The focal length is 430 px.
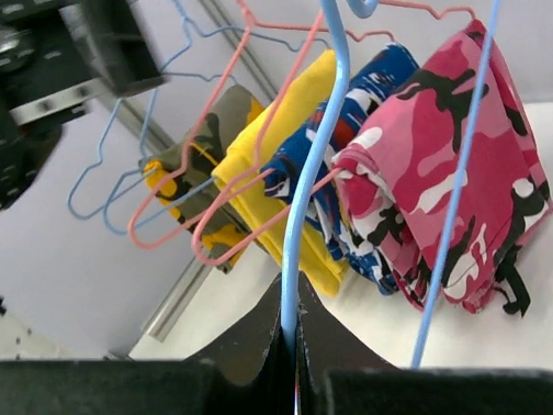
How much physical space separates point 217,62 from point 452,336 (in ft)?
2.616

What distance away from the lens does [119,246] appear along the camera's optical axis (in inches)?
35.70

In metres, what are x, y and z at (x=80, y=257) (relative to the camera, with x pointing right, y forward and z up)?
(-0.383, 0.858, -0.098)

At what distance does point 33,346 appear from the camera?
23.25 inches

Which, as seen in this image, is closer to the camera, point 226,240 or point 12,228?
point 226,240

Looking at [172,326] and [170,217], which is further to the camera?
[170,217]

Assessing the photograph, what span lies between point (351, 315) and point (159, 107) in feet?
1.811

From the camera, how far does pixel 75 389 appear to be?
33 millimetres

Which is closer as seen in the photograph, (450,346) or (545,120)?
(450,346)

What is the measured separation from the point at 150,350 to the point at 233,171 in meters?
0.521

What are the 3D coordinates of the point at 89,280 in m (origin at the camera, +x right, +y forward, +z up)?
(-0.374, 0.875, -0.147)

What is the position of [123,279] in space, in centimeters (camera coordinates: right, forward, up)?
(-32.2, 92.1, -15.2)

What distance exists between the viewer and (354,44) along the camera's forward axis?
0.868 metres

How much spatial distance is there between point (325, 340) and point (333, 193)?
37.1 centimetres

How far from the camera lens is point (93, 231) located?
0.869 m

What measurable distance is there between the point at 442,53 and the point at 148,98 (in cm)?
57.7

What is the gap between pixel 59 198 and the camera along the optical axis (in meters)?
0.820

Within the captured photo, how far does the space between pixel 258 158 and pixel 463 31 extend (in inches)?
10.31

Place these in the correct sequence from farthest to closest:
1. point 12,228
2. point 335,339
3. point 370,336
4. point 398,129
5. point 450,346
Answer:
1. point 12,228
2. point 370,336
3. point 450,346
4. point 398,129
5. point 335,339

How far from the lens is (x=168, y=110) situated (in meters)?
0.900

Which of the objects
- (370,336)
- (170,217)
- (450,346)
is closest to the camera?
(450,346)

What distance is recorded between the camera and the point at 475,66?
430mm

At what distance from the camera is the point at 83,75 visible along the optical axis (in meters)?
0.236
